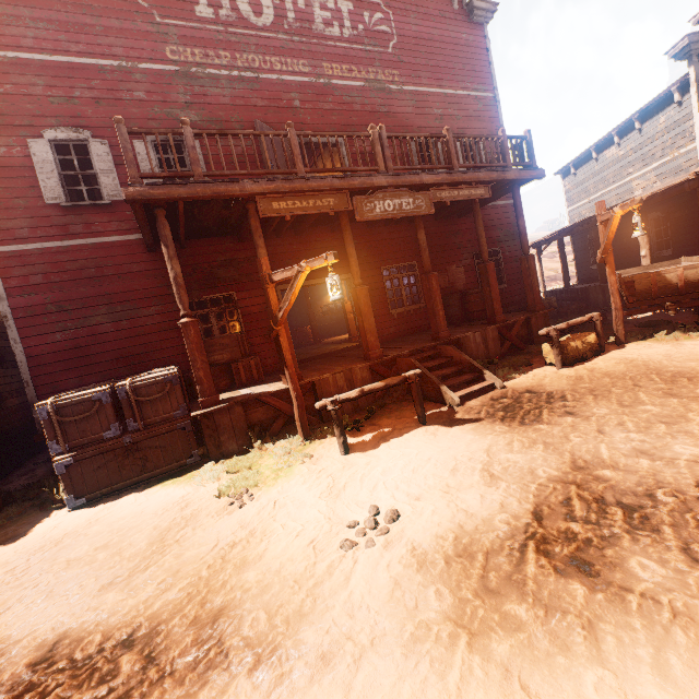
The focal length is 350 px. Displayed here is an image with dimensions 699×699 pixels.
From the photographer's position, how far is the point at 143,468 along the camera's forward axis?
6125 millimetres

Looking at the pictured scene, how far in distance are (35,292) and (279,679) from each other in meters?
9.01

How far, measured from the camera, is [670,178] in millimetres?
12594

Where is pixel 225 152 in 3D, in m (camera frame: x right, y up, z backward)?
(-3.28, 5.21, -9.24)

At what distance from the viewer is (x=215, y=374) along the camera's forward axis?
7934 millimetres

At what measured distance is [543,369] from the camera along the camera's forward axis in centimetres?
771

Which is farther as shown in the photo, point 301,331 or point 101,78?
point 301,331

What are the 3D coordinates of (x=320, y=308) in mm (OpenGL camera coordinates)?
(-1795, 2540, -21672)

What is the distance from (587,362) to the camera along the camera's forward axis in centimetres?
759

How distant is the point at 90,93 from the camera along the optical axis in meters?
8.01

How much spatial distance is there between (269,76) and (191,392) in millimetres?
8853

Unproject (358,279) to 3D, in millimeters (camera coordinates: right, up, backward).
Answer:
(209, 1587, -7875)

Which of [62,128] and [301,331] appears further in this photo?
[301,331]

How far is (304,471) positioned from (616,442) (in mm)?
3982

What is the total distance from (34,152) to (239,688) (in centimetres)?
1036

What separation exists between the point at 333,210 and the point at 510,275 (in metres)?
9.38

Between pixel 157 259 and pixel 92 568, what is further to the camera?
pixel 157 259

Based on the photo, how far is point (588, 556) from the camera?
8.48ft

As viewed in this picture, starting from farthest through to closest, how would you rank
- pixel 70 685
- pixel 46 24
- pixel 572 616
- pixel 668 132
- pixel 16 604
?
1. pixel 668 132
2. pixel 46 24
3. pixel 16 604
4. pixel 70 685
5. pixel 572 616

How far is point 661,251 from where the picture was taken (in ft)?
44.5

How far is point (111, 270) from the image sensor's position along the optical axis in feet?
26.8

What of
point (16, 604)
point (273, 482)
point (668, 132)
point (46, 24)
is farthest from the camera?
point (668, 132)

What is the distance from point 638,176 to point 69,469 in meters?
20.1
